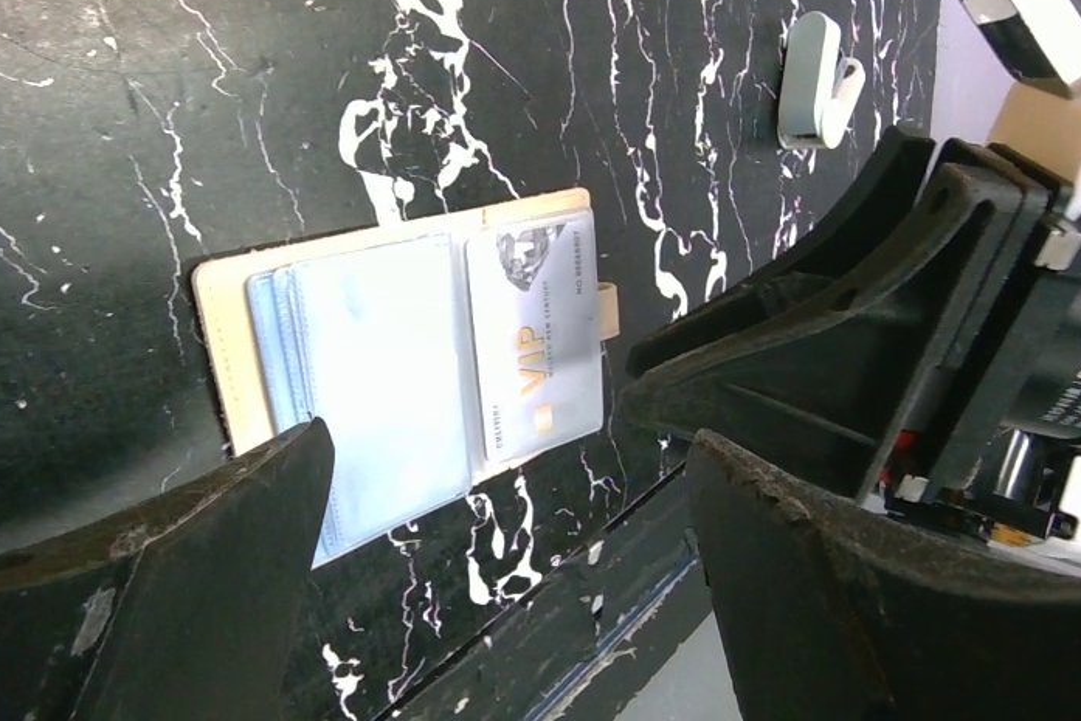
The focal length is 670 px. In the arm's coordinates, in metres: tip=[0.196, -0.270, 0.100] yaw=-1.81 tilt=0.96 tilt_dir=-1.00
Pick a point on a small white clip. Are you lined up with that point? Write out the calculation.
Small white clip: pixel (819, 76)
Going straight down, the gripper lands at: (330, 371)
Error right in the picture ≈ 0.285 m
Error up in the picture ≈ 0.113 m
Picture right, in the arm's axes = (cos(yaw), sin(yaw)) = (cos(-1.81), sin(-1.81)) = (-0.237, -0.972)
Picture up, in the arm's axes = (-sin(yaw), cos(yaw)) = (0.972, -0.237)
Move = error right * picture right + error up * picture up = 0.285 * (-0.237, -0.972) + 0.113 * (0.972, -0.237) = (0.042, -0.304) m
Target = tip + move = (0.196, -0.270) + (0.042, -0.304) = (0.238, -0.574) m
Length of the move = sqrt(0.042^2 + (-0.304)^2) = 0.307 m
Lined up (within 0.02 m)? 0.307 >= 0.02, so no
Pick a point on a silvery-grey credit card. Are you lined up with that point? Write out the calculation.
Silvery-grey credit card: pixel (532, 272)
Going straight down, the gripper lands at: (330, 371)
Error right in the picture ≈ 0.083 m
Error up in the picture ≈ 0.023 m
Picture right, in the arm's axes = (cos(yaw), sin(yaw)) = (cos(-1.81), sin(-1.81)) = (-0.237, -0.972)
Picture up, in the arm's axes = (-sin(yaw), cos(yaw)) = (0.972, -0.237)
Move = error right * picture right + error up * picture up = 0.083 * (-0.237, -0.972) + 0.023 * (0.972, -0.237) = (0.003, -0.086) m
Target = tip + move = (0.196, -0.270) + (0.003, -0.086) = (0.199, -0.356) m
Length of the move = sqrt(0.003^2 + (-0.086)^2) = 0.086 m
Lined up (within 0.02 m)? 0.086 >= 0.02, so no
